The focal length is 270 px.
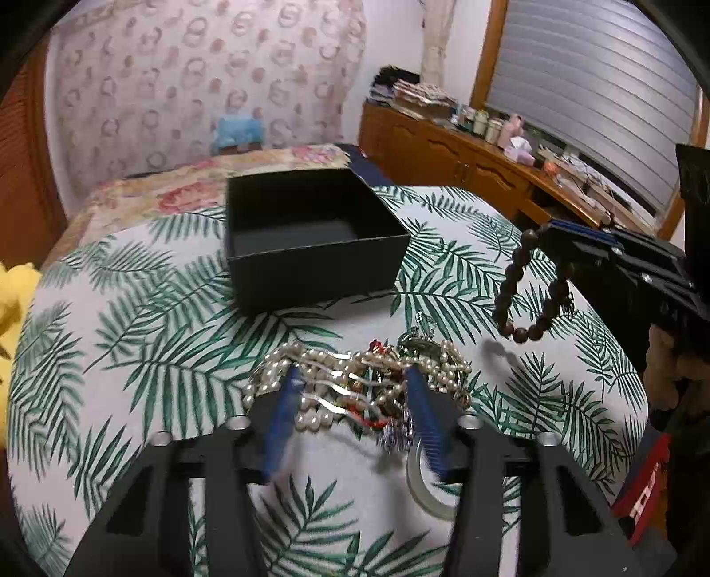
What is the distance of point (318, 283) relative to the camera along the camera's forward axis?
19.3cm

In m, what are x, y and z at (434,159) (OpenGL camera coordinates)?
(0.475, 0.849, -1.414)

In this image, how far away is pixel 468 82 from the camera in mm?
1330

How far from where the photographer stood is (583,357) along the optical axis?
0.21 meters

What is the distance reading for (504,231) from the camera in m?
0.35

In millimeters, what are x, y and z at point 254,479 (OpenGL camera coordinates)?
(-28, -49, -61)

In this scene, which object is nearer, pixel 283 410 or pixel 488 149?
pixel 283 410

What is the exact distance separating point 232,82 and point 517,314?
6.815 ft

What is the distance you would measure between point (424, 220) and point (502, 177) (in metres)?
1.10

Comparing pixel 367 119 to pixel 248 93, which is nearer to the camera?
pixel 248 93

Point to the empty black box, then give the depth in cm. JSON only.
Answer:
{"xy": [310, 235], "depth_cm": 26.8}

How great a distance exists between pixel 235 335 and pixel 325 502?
126mm

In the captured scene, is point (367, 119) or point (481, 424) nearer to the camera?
point (481, 424)

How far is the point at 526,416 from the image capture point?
6.57 inches

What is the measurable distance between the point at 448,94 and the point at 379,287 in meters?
1.93

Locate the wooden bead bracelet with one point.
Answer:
[528, 288]

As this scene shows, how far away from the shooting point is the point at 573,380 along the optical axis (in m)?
0.19

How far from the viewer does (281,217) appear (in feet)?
0.88

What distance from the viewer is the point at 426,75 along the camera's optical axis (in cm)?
145.1
